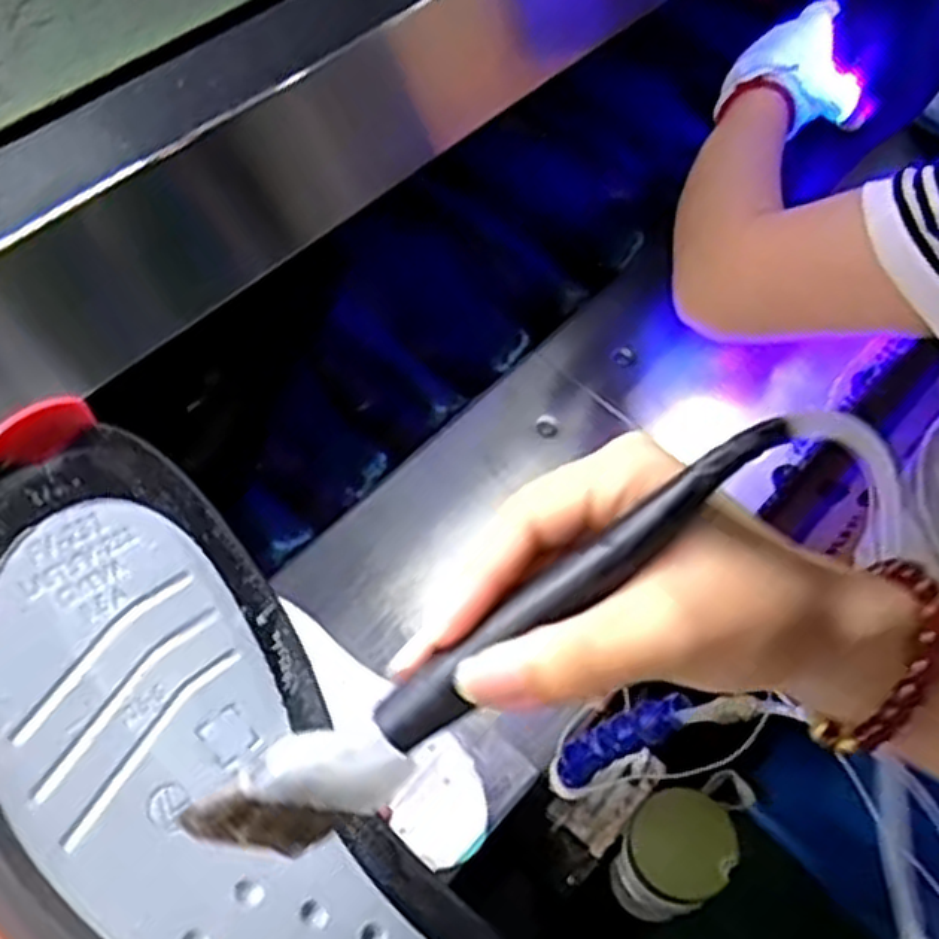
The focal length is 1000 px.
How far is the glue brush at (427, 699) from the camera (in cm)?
25.3
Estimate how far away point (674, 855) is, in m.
0.68
